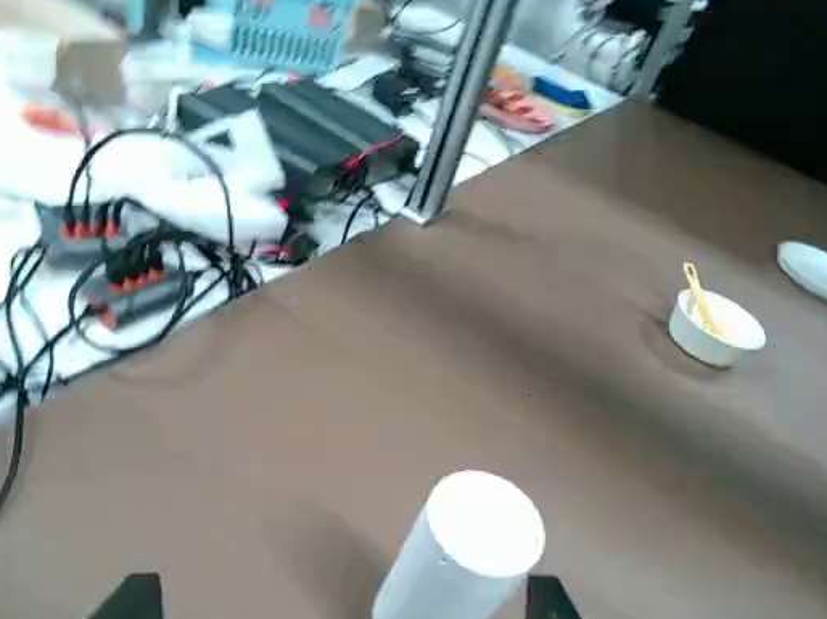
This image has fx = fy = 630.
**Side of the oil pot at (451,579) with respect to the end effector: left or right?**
right

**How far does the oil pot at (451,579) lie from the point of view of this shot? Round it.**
12 in

